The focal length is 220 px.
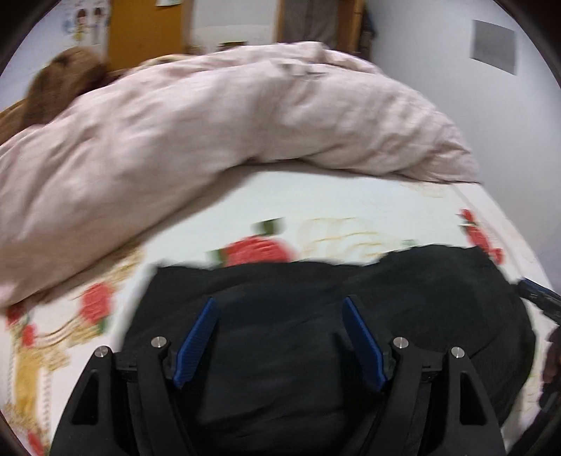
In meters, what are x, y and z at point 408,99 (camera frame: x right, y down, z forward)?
(0.335, -0.360, 0.384)

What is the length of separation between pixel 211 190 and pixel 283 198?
0.133 meters

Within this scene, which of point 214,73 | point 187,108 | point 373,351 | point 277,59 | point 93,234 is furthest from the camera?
point 277,59

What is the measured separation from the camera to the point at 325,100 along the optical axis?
0.349m

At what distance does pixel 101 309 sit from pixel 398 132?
63.5 centimetres

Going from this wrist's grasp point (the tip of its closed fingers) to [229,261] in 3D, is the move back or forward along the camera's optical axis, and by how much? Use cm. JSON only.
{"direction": "forward", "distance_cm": 14.2}

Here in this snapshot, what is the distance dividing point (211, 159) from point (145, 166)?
104 mm

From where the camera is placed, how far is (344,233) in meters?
0.320

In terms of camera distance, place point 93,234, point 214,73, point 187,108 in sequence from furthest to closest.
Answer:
point 214,73, point 187,108, point 93,234

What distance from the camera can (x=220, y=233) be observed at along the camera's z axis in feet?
1.004

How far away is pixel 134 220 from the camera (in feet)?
0.810

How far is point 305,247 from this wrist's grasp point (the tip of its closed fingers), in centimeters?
17.3

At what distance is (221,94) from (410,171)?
1.617ft

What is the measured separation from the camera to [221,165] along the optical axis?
0.318 metres

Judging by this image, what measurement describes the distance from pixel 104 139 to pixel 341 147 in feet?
1.385

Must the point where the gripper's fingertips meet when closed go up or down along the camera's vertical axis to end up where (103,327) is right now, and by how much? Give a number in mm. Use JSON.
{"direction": "down", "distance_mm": 73}

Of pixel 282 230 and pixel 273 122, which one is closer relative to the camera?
pixel 282 230

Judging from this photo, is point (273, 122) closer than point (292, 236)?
No

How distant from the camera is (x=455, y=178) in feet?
1.499

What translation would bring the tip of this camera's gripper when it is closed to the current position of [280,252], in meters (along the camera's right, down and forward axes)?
(0.005, -0.020, 0.158)

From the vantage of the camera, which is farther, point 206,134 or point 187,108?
point 206,134

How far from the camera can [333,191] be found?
0.402m

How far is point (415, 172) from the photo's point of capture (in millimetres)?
475

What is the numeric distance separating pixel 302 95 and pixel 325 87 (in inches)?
2.08

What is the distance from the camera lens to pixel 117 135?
19.7 cm

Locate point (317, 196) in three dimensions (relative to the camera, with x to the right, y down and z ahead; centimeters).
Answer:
(7.4, -8.1, 38.5)

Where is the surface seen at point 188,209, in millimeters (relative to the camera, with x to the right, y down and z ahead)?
(-148, -52, 337)
